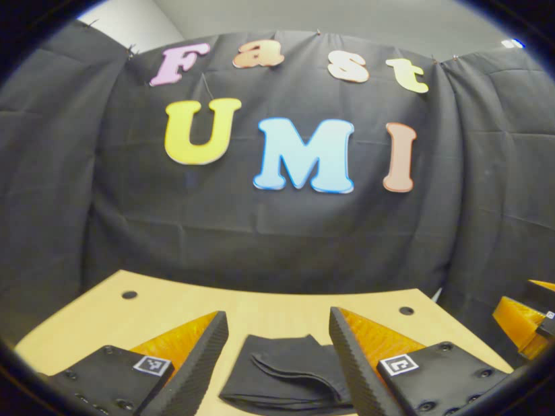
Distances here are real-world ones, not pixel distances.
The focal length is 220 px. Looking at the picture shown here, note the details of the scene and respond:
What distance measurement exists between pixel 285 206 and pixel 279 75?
0.704 metres

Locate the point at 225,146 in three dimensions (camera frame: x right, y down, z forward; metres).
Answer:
(-0.217, -0.292, 0.847)

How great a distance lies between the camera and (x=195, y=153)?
86.1 centimetres

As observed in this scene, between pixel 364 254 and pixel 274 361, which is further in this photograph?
pixel 364 254

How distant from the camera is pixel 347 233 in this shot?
0.798 metres

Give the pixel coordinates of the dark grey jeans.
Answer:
[287, 378]

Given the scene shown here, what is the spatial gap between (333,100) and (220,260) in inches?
35.53

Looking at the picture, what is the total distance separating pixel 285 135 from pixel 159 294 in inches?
32.62

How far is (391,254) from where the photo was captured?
792 millimetres

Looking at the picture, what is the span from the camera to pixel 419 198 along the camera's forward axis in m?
0.779

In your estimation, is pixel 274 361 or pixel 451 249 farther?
pixel 451 249

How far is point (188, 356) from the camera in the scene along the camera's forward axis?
0.074 m

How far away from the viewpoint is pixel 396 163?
77.5 centimetres

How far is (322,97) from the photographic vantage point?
80.5 cm

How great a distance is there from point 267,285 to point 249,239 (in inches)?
8.88

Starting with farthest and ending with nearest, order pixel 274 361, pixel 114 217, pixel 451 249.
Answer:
pixel 114 217, pixel 451 249, pixel 274 361

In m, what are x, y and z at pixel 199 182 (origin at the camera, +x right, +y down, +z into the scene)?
(-0.325, -0.121, 0.856)

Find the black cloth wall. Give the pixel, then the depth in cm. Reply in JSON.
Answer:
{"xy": [286, 237], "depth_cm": 81.2}

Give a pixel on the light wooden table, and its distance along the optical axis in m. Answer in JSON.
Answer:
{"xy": [118, 318], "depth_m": 0.419}

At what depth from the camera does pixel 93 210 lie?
0.934m
